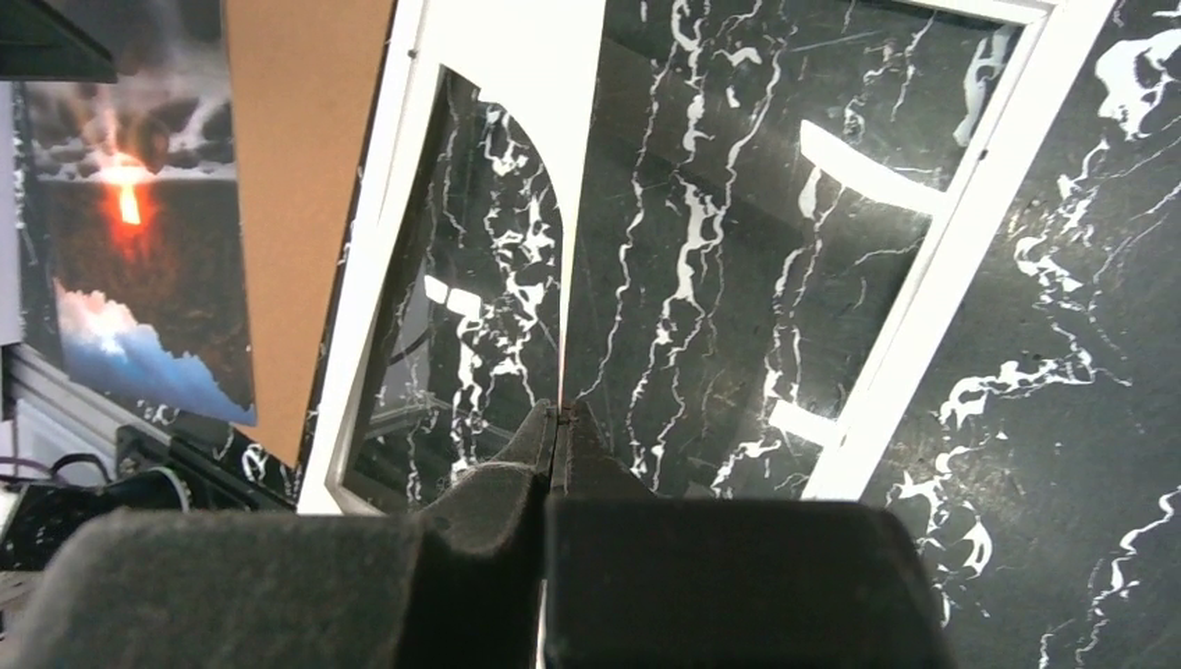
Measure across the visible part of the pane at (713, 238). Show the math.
Actual size ≈ 17.7 cm
Endpoints: (579, 221), (909, 265)
Apparent size = √((909 - 579)² + (265 - 221)²) = 333 px
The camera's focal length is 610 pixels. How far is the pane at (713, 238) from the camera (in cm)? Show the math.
Depth = focal length · actual size / apparent size = 610 · 17.7 / 333 = 32.4 cm
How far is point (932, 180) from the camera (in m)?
0.280
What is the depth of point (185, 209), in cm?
50.3
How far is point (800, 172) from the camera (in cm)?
30.4
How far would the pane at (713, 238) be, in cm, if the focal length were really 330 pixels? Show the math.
Depth = focal length · actual size / apparent size = 330 · 17.7 / 333 = 17.5 cm
